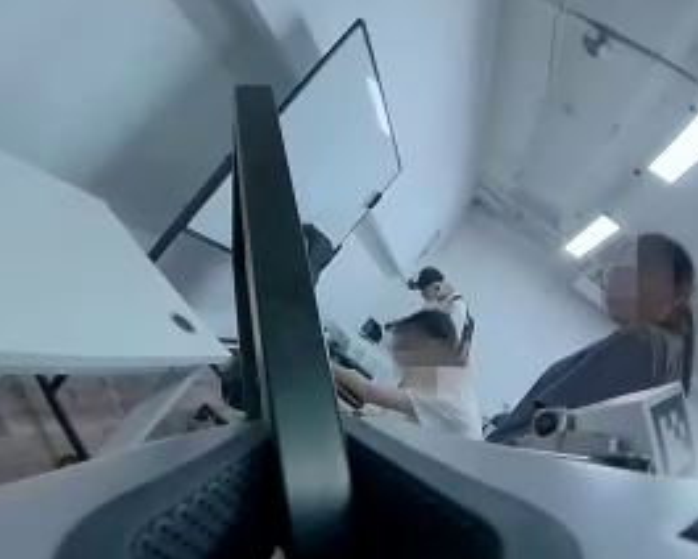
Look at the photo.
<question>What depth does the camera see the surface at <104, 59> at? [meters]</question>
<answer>0.846 meters.</answer>
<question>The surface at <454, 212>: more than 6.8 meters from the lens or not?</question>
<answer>No.</answer>
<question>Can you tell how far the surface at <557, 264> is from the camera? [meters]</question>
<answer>4.741 meters.</answer>
